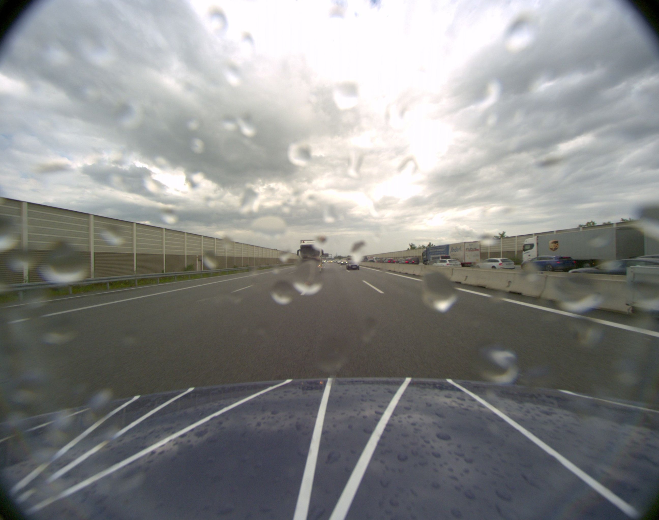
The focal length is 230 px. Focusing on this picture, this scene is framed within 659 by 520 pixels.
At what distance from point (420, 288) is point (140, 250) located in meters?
26.5

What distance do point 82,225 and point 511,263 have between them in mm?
38126

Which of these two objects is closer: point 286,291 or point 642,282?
point 642,282

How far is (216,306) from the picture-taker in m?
8.62

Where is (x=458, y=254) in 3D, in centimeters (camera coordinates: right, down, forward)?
(2080, -142, 3783)

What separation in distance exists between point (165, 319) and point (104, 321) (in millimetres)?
1892

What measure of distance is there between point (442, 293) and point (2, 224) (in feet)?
81.1

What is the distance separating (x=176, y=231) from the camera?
2873 cm

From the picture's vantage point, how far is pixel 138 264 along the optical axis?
2294 cm

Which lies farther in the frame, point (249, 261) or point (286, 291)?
point (249, 261)

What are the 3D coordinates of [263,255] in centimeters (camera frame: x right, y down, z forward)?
(-1924, -207, 6636)

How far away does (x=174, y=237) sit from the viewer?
93.3 ft

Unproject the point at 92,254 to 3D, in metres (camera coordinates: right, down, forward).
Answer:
(-19.08, -0.62, 18.53)

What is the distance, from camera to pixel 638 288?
2.48 m

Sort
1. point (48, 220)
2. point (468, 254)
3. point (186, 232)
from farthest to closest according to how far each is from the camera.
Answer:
point (468, 254), point (186, 232), point (48, 220)

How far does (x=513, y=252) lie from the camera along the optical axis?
47.8 meters

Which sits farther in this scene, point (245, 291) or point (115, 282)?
point (115, 282)

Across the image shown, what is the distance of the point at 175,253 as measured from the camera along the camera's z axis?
93.6ft

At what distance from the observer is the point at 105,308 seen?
8.93 m

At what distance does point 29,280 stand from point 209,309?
16.2 meters

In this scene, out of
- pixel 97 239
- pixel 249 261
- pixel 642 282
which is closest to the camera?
pixel 642 282

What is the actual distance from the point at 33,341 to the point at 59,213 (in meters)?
17.7

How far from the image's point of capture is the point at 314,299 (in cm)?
944
